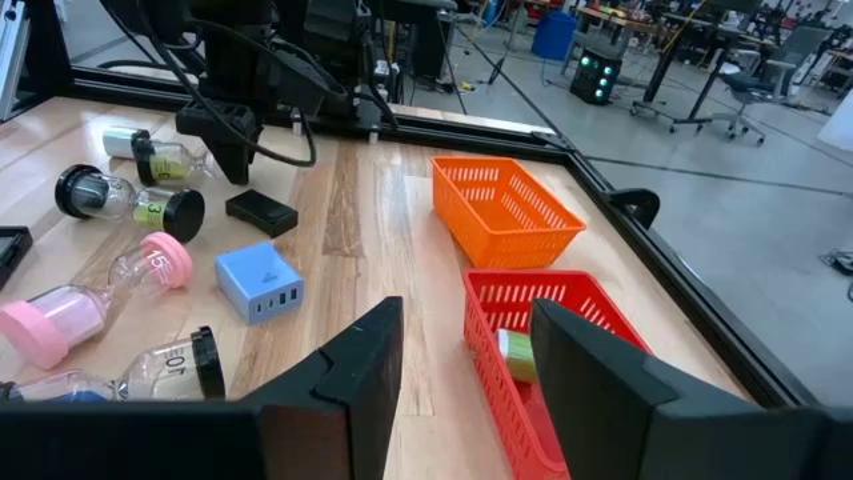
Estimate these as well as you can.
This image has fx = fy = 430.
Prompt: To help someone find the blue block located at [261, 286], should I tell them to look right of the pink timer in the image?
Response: Yes

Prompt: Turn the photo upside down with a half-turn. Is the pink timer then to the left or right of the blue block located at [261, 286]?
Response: Right

